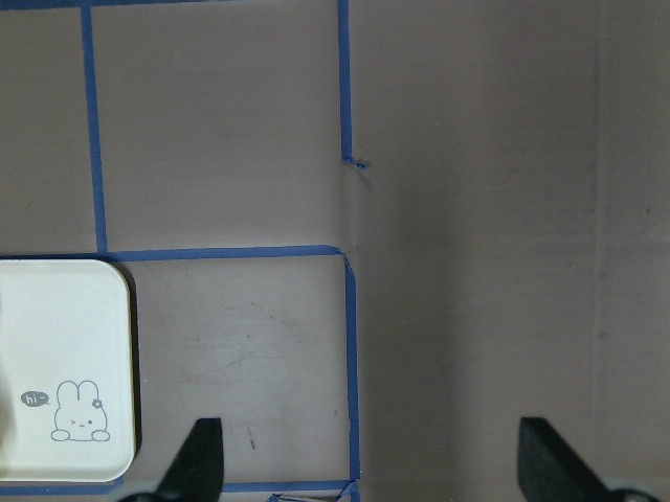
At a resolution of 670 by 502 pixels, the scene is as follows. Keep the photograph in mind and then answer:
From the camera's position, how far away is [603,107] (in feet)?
1.499

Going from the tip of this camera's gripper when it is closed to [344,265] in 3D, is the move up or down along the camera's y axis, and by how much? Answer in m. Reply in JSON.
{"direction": "up", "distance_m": 0.046}

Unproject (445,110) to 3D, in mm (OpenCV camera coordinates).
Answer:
(102, -135, 458)

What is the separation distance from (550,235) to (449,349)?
0.482 ft

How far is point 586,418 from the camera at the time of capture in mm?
483

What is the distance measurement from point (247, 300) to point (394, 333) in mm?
147

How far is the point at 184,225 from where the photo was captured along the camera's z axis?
470 mm

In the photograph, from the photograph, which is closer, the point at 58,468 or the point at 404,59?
the point at 404,59

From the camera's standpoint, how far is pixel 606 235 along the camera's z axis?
1.533 ft

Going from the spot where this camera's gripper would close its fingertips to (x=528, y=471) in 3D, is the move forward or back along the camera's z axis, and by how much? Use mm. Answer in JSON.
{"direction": "back", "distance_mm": 20}

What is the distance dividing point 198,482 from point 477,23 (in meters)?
0.459

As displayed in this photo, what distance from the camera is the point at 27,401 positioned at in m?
0.485

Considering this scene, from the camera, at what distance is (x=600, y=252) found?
18.44 inches

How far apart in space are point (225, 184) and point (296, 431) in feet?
0.834

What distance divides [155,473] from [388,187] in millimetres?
370

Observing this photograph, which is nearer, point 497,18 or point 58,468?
point 497,18

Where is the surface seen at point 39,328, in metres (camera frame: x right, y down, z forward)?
(-0.294, 0.075, 0.478)

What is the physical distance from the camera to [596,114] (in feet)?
1.501

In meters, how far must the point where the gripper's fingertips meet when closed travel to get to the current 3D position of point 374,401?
0.336

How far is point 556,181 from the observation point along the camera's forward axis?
46.3cm

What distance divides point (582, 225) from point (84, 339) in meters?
0.498

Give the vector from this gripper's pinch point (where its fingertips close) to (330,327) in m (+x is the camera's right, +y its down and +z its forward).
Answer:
(-0.020, 0.016, 0.317)

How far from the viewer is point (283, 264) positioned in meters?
0.472

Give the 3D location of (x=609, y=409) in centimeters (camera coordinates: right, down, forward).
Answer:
(27.1, 15.6, 48.2)
